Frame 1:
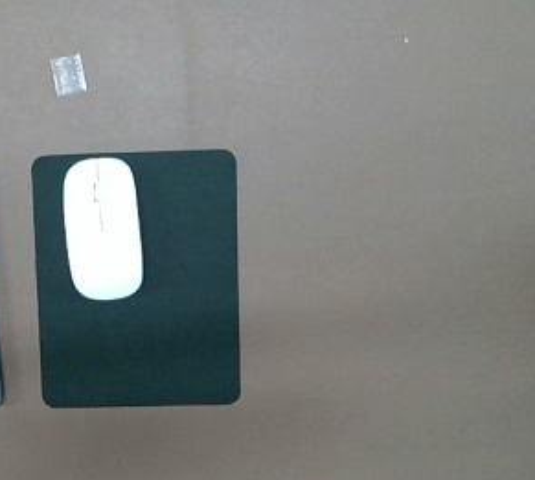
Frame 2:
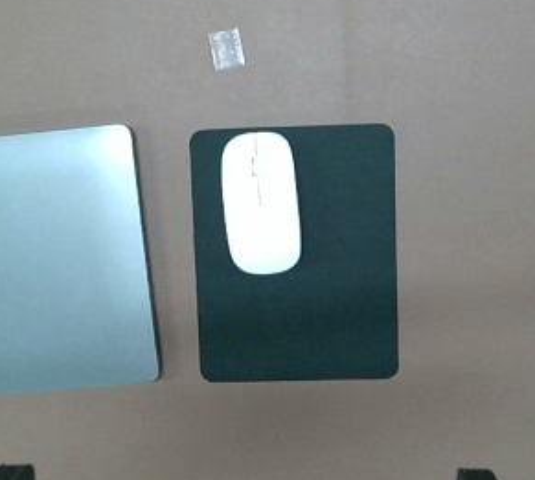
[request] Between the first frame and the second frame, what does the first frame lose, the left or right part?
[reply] Left.
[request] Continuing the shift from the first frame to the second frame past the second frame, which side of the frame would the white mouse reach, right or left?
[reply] Right.
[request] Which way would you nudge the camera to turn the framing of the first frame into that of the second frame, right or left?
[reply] Left.
